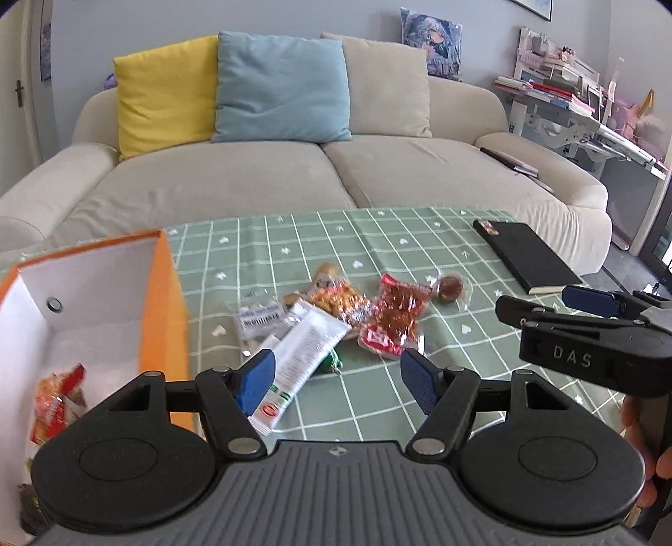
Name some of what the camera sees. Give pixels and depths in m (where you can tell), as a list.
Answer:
- orange packet [336, 300]: 0.344 m
- red packet [55, 405]
- orange box [166, 303]: 0.243 m
- small round brown sweet [452, 288]: 0.371 m
- long white packet [300, 351]: 0.280 m
- black notebook [527, 256]: 0.473 m

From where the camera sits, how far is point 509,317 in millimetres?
173

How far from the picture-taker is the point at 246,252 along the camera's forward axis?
446 mm

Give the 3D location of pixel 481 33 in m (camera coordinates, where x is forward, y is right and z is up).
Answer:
(1.097, 0.737, 1.261)

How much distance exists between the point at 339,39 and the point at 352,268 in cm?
97.0

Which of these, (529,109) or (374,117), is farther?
(529,109)

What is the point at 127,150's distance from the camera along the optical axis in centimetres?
82.7

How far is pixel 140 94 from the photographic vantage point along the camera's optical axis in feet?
2.47

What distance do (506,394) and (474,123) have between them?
4.782ft

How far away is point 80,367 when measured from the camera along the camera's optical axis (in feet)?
0.69

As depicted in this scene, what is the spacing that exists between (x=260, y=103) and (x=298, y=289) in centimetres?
72.8

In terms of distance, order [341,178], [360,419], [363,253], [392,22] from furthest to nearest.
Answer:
[392,22] > [341,178] > [363,253] > [360,419]

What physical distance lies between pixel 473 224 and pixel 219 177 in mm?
550

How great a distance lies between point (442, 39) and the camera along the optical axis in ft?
3.41

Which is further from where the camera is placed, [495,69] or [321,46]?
[495,69]

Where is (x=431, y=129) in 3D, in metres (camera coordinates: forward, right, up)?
(1.132, 0.382, 0.616)

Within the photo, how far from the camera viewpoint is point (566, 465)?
43 millimetres

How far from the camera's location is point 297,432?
24.6 cm
